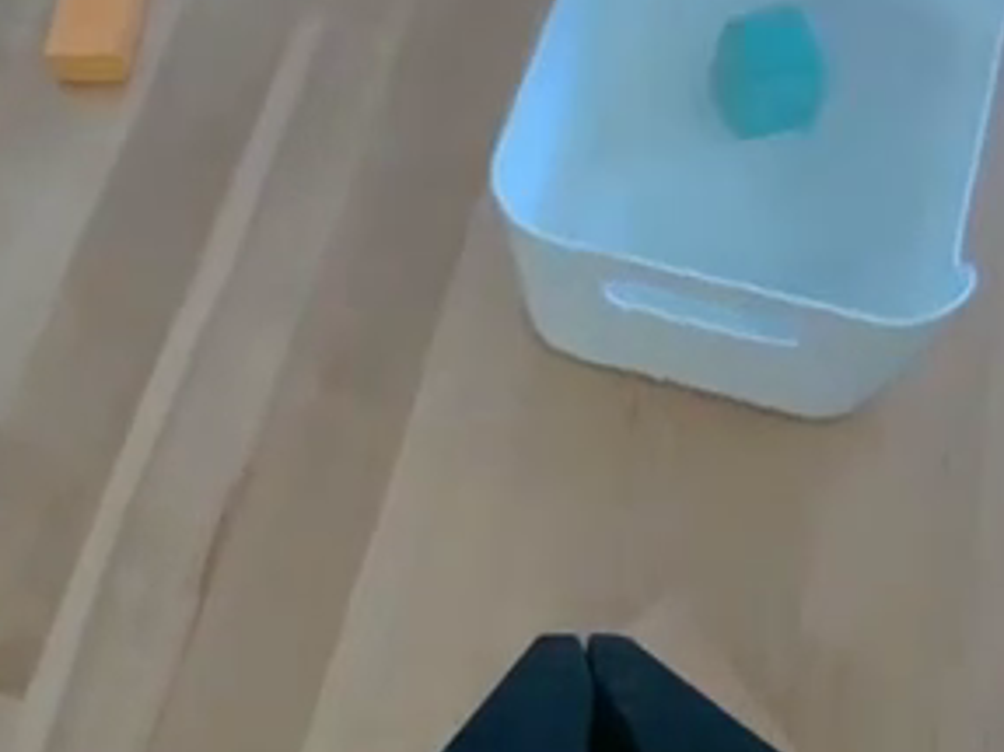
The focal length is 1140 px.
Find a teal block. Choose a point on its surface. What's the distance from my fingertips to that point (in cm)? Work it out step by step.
Where the fingertips would meet: pixel (580, 698), depth ≈ 11.0 cm
Teal block: pixel (767, 71), depth ≈ 40.1 cm
Forward = object depth − fingertip depth = 40.1 − 11.0 = 29.1 cm
Right of the fingertips ≈ 9.4 cm
Down from the fingertips ≈ -17.1 cm
Distance = √(forward² + right² + down²) = √(29.1² + 9.4² + (-17.1)²) = 35.0 cm
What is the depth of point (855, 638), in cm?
35.8
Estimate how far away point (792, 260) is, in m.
0.402
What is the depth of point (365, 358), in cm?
40.6
